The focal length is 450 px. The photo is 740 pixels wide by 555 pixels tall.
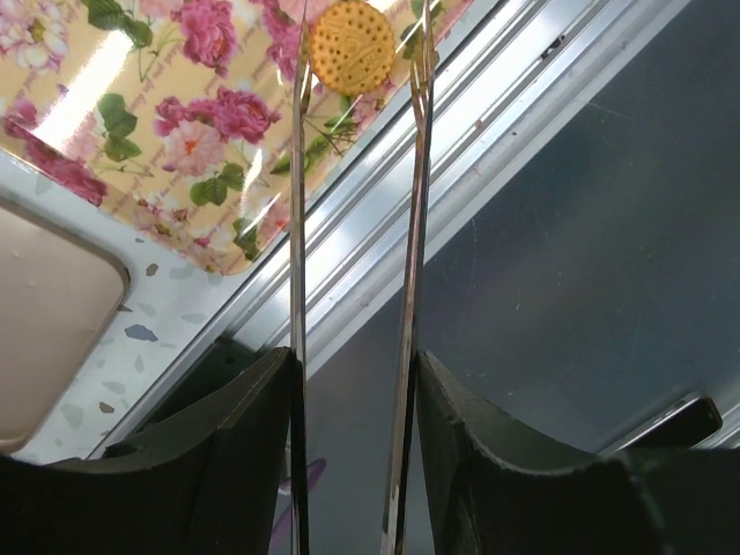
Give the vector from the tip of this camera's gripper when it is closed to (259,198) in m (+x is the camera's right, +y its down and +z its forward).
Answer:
(-0.067, -0.077, 0.139)

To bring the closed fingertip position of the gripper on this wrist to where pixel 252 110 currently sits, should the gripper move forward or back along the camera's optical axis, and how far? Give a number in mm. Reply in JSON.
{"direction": "forward", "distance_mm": 112}

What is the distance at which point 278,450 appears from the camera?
0.117 metres

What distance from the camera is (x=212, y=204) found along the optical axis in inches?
11.09

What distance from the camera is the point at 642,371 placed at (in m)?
0.440

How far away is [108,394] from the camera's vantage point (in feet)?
1.092

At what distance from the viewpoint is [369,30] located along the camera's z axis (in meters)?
0.245

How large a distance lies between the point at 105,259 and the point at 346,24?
7.91 inches

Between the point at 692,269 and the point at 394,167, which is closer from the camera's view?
the point at 394,167

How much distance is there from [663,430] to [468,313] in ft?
0.949

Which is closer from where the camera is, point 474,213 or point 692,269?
point 474,213

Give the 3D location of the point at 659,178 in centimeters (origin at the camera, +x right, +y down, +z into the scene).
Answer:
(21.5, -7.8, 33.9)

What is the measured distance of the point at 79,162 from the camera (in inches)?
10.00

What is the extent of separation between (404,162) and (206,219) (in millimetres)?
133

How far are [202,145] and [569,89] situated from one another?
23.7 cm

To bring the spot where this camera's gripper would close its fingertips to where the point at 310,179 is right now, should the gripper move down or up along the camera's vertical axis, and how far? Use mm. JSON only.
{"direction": "up", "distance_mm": 88}

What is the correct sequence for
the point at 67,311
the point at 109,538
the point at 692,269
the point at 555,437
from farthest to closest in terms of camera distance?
1. the point at 555,437
2. the point at 692,269
3. the point at 67,311
4. the point at 109,538

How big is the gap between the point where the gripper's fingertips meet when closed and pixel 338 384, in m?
0.229

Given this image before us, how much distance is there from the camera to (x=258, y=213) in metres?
0.291

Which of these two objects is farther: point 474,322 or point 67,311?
point 474,322

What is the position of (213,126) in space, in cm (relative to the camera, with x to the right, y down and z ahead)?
(-9.5, -9.0, 26.0)

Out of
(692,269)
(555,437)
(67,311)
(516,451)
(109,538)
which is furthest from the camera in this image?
(555,437)

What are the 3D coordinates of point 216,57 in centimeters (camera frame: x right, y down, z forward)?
(-8.8, -12.2, 24.4)

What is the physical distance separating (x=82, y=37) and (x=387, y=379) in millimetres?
300

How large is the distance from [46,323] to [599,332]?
1.415ft

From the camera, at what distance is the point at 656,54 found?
0.296 m

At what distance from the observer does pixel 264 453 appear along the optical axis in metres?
0.103
